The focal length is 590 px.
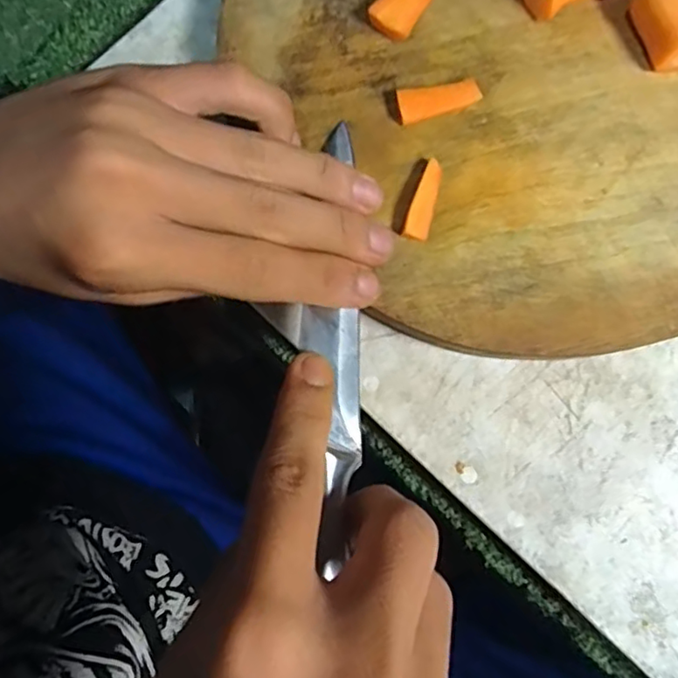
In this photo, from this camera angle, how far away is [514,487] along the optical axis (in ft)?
0.71

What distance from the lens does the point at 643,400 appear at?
223 millimetres

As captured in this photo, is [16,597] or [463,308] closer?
[463,308]

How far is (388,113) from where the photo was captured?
21.9 centimetres

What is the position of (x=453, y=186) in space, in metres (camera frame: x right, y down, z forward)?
(0.041, -0.055, 0.215)

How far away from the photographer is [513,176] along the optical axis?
21.6cm

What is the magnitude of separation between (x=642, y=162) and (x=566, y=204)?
0.03 metres

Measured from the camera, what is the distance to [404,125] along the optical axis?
0.22m

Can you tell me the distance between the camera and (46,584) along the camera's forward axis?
10.78 inches

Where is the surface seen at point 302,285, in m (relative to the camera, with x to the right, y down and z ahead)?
(-0.011, -0.017, 0.181)

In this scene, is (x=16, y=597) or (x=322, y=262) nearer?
(x=322, y=262)

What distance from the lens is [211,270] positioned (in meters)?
0.17

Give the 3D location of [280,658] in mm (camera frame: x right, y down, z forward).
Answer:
(-11, 62, 119)

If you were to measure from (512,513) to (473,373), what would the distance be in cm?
5.0

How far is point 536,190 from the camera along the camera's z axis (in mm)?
216

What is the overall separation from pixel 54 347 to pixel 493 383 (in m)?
0.38

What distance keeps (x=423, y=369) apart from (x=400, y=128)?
89 mm

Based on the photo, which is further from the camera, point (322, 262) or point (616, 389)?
point (616, 389)

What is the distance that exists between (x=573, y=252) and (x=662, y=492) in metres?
0.09

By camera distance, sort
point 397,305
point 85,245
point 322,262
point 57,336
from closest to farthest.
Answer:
1. point 85,245
2. point 322,262
3. point 397,305
4. point 57,336

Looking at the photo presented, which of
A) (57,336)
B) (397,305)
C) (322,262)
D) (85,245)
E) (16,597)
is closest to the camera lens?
(85,245)

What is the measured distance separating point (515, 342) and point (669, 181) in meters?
0.08

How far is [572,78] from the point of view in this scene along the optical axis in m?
0.22
